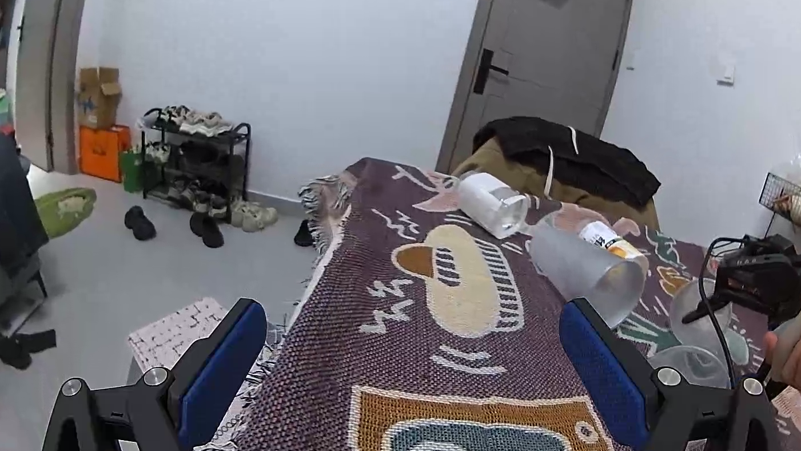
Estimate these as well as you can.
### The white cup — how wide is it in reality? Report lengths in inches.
about 3 inches

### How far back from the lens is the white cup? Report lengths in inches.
about 19 inches

